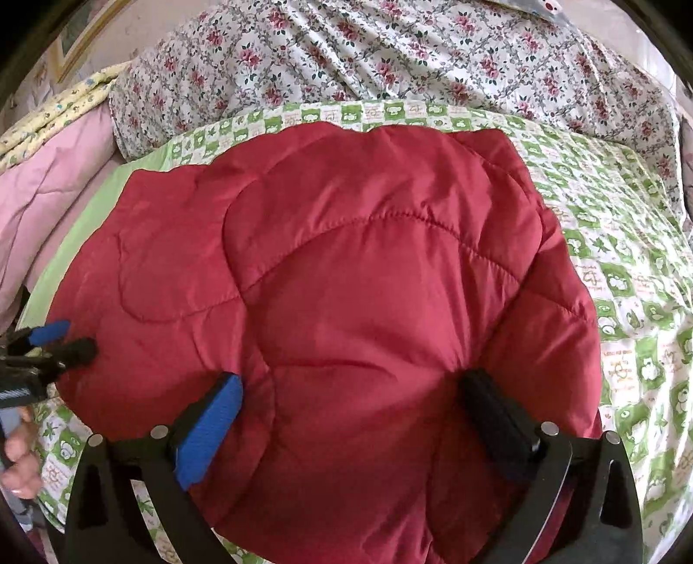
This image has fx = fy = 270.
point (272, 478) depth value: 76 mm.
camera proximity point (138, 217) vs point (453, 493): Point (453, 493).
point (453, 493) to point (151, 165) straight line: 833 mm.
